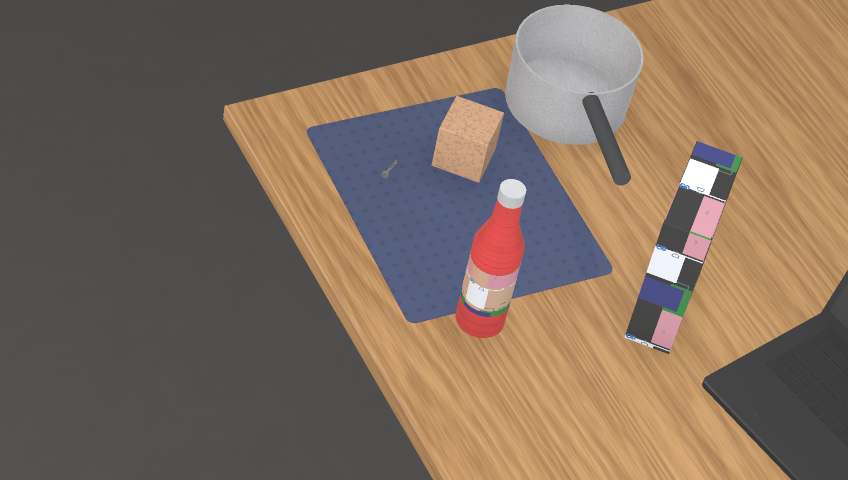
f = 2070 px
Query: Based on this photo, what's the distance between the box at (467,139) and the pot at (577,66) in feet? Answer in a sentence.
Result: That's roughly 0.9 ft.
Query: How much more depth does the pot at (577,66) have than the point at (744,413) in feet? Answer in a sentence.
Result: It's 1.2 ft deeper.
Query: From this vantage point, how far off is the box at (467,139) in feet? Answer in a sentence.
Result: The depth is 8.5 ft.
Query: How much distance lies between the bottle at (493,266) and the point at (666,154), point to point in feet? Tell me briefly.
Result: Best guess: 1.5 ft.
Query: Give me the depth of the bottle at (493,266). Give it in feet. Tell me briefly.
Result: 7.8 ft from the camera.
